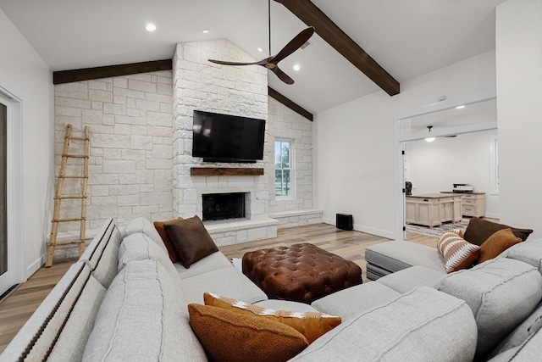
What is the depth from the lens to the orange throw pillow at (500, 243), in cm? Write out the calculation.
Edges: (477, 263), (519, 237)
True span across the line of sight ≈ 36.1 cm
Span in the image = sqrt((519 - 477)^2 + (263 - 237)^2) = 49 px
Focal length ≈ 260 px
Distance from the camera = focal length * true span / span in the image = 260 * 36.1 / 49 = 191.6 cm
